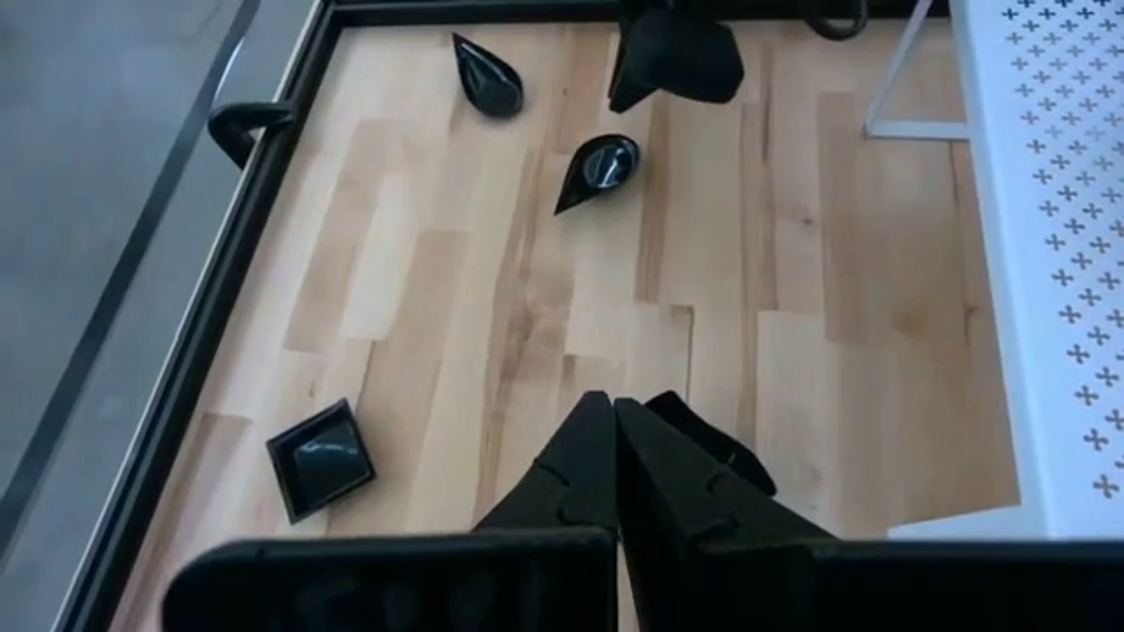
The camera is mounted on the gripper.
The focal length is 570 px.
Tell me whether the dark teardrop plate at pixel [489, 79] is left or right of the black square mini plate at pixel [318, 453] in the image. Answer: right
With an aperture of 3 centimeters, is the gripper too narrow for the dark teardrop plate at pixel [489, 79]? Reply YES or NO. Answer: YES.
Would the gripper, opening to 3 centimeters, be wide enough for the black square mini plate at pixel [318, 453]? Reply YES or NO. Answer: NO.
